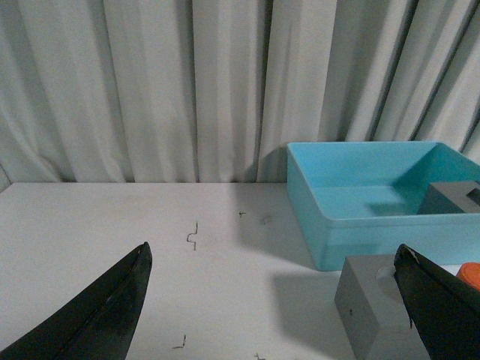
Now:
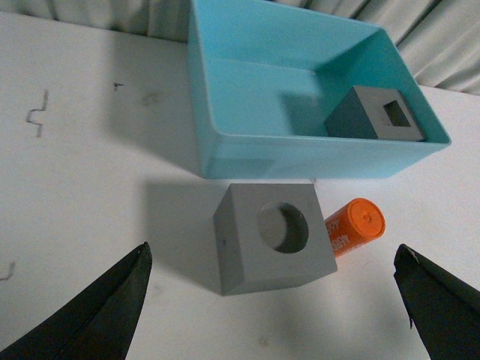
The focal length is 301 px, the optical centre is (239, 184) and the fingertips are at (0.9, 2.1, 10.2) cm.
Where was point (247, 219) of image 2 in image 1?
[368, 280]
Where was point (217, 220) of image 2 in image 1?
[338, 299]
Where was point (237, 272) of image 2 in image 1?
[370, 324]
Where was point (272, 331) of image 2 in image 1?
out of view
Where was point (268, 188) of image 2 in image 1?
[380, 258]
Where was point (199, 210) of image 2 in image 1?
[321, 295]
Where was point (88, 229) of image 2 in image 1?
[234, 310]
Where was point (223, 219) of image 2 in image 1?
[344, 292]
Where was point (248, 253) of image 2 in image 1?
[376, 304]
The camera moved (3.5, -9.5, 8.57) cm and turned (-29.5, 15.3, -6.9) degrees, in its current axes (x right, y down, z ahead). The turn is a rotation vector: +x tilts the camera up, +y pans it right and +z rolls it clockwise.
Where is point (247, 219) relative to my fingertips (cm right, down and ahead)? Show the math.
Match in image 1: (368, 280)
Lens distortion: small
With the camera's turn undone = (368, 280) rotated by (29.5, -15.3, 6.9) degrees = (275, 128)
Disparity in y = 128 - 219 = -91 px
Pixels from centre = 128 - 184 = -56 px
Depth = (focal length · move down - pixels from centre · move ahead) / disparity = (301 · (-9.5) - (-56) · 8.57) / (-91) = (-2859.5 - (-479.92)) / (-91) = -2379.58 / (-91) = 26.1 cm
Right of the camera = (x - centre x) · depth / focal length = (247 - 239) · 26.1 / 301 = 0.7 cm
Down from the camera = (y - centre y) · depth / focal length = (219 - 184) · 26.1 / 301 = 3.0 cm
From the fingertips = (right, down, depth) - fingertips = (0.7, 3.0, 26.1) - (0.9, 2.1, 10.2) = (-0.2, 0.9, 15.9) cm
Between the fingers? no
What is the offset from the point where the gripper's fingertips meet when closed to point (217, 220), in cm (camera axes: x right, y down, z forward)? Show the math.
Match in image 1: (338, 299)
Lens distortion: small
With the camera's turn undone = (338, 299) rotated by (29.5, -15.3, 6.9) degrees = (246, 142)
Disparity in y = 142 - 220 = -78 px
Pixels from centre = 142 - 184 = -42 px
Depth = (focal length · move down - pixels from centre · move ahead) / disparity = (301 · (-9.5) - (-42) · 8.57) / (-78) = (-2859.5 - (-359.94)) / (-78) = -2499.56 / (-78) = 32.0 cm
Right of the camera = (x - centre x) · depth / focal length = (217 - 239) · 32.0 / 301 = -2.3 cm
Down from the camera = (y - centre y) · depth / focal length = (220 - 184) · 32.0 / 301 = 3.8 cm
From the fingertips = (right, down, depth) - fingertips = (-2.3, 3.8, 32.0) - (0.9, 2.1, 10.2) = (-3.2, 1.7, 21.8) cm
Between the fingers? no
